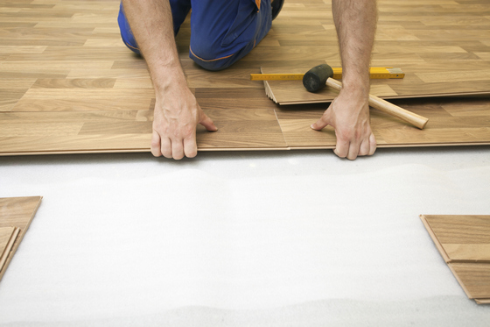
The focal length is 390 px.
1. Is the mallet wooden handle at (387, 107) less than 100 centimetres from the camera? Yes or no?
Yes.
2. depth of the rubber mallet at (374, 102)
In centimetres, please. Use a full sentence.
The rubber mallet at (374, 102) sits 79.5 centimetres from the camera.
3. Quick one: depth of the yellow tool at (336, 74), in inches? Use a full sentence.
The distance from the camera to the yellow tool at (336, 74) is 35.3 inches.
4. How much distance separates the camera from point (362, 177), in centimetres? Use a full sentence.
Point (362, 177) appears at a camera distance of 72.1 centimetres.
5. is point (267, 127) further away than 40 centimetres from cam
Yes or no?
Yes.
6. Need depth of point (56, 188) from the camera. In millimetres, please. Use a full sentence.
Point (56, 188) is at a depth of 680 millimetres.
